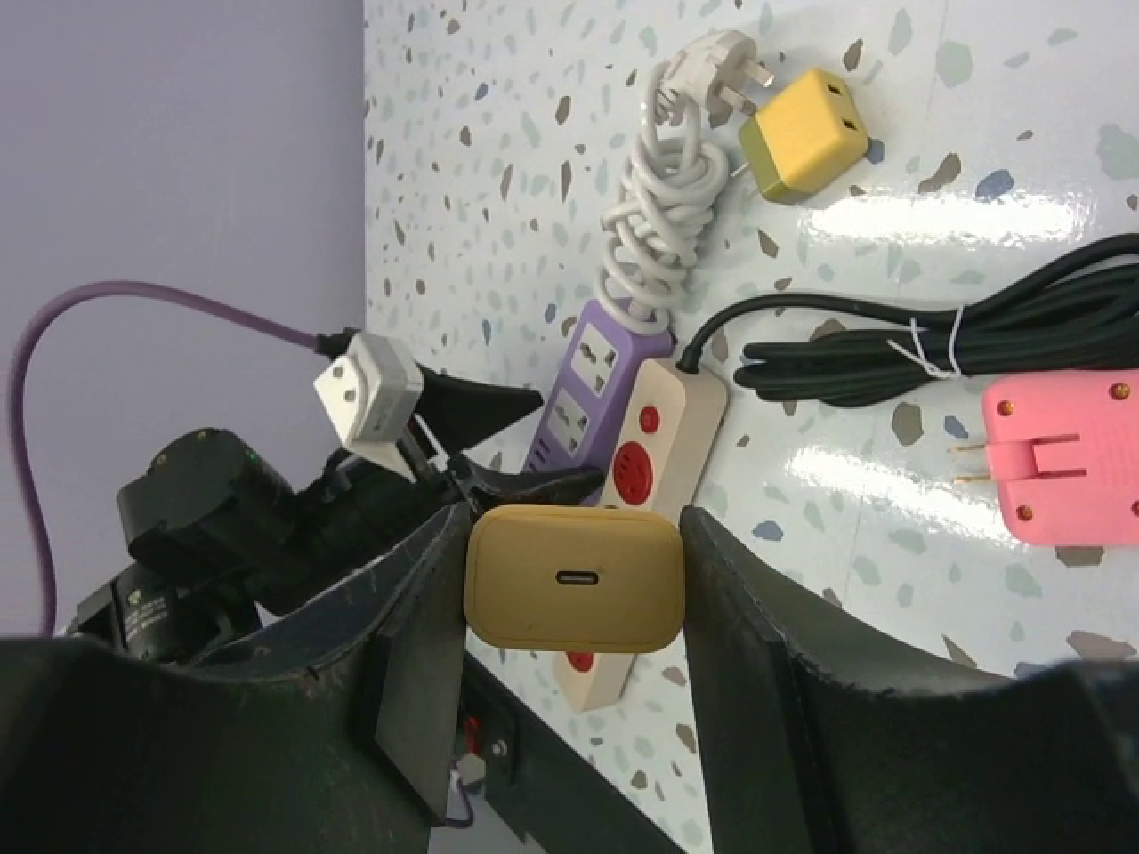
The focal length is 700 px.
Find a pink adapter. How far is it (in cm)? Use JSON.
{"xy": [1061, 449], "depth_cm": 24.7}
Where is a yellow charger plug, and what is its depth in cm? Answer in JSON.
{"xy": [805, 137], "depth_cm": 30.0}
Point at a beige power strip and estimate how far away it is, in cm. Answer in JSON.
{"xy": [673, 413], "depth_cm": 37.1}
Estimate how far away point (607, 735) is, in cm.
50.4
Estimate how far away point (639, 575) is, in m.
0.134
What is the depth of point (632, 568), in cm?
13.4
